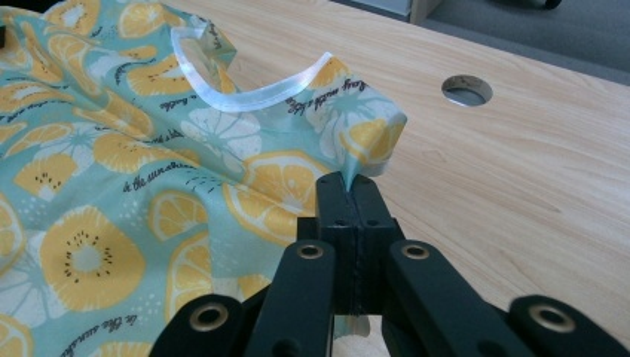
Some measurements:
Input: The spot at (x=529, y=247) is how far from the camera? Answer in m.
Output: approximately 0.229 meters
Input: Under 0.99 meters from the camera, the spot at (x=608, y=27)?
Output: no
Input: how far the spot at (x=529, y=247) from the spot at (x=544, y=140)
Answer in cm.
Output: approximately 11.1 centimeters
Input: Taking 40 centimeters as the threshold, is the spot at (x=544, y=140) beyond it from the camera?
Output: no
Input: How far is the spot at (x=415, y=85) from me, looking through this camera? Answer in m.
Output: approximately 0.338 meters
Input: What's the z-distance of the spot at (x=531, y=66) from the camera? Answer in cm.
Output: approximately 34.2 centimeters
